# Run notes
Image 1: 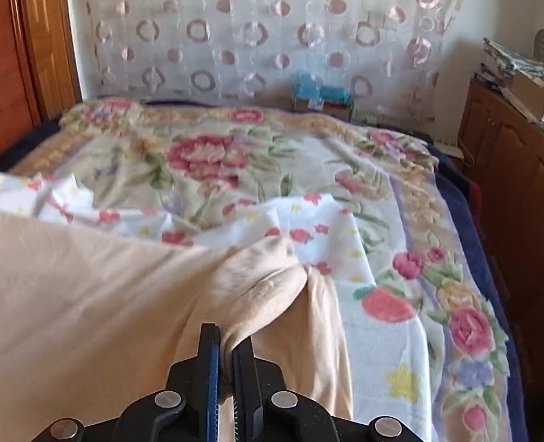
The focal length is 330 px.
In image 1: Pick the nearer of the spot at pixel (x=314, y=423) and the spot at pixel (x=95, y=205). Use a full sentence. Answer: For the spot at pixel (x=314, y=423) versus the spot at pixel (x=95, y=205), closer to the camera is the spot at pixel (x=314, y=423).
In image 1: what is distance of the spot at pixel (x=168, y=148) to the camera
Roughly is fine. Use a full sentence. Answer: The estimated depth of the spot at pixel (x=168, y=148) from the camera is 1043 millimeters.
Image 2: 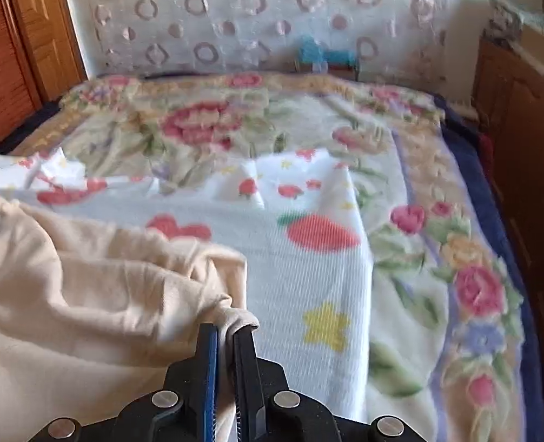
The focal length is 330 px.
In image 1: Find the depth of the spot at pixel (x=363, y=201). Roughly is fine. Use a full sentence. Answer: The depth of the spot at pixel (x=363, y=201) is 922 millimeters.
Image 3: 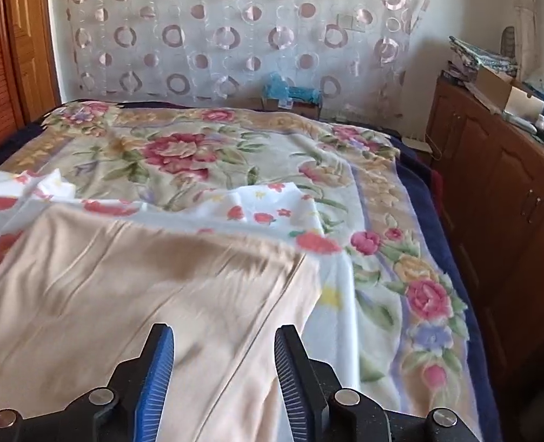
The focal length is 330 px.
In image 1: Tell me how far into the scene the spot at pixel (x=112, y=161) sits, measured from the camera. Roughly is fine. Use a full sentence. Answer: The camera sees the spot at pixel (x=112, y=161) at a depth of 967 millimeters.
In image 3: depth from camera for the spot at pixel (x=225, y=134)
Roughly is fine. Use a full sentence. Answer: The depth of the spot at pixel (x=225, y=134) is 1160 millimeters.
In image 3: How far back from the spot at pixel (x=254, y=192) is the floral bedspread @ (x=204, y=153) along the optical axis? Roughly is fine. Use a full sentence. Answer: From the camera, the floral bedspread @ (x=204, y=153) is more distant than the spot at pixel (x=254, y=192) by 192 millimeters.
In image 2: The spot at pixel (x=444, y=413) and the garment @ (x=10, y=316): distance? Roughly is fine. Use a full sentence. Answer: The garment @ (x=10, y=316) lies at a distance from the spot at pixel (x=444, y=413) of about 485 millimeters.
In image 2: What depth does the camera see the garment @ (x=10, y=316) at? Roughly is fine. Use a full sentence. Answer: The z-distance from the camera to the garment @ (x=10, y=316) is 150 millimeters.
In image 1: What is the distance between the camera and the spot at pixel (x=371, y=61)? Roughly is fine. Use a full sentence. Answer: The spot at pixel (x=371, y=61) sits 1686 millimeters from the camera.
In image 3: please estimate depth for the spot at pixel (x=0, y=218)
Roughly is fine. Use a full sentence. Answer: Judging by eye, the spot at pixel (x=0, y=218) is 328 millimeters from the camera.
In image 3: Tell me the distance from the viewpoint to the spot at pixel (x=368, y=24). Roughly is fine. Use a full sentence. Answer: The estimated depth of the spot at pixel (x=368, y=24) from the camera is 1589 millimeters.
